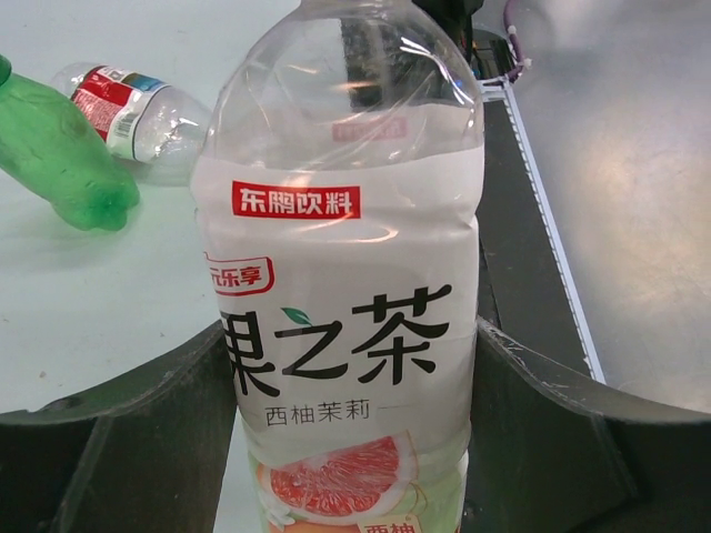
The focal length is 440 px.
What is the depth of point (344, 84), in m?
0.103
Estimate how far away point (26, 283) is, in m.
0.340
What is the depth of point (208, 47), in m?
0.451
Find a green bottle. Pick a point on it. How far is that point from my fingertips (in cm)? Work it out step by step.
Where the fingertips would meet: pixel (353, 321), depth ≈ 14.9 cm
Green bottle: pixel (52, 150), depth ≈ 27.3 cm
Forward = object depth - fingertip depth = 27.3 - 14.9 = 12.4 cm
Right of the fingertips ≈ -19.3 cm
Down from the fingertips ≈ -9.4 cm
Total distance = √(forward² + right² + down²) = √(12.4² + (-19.3)² + (-9.4)²) = 24.8 cm
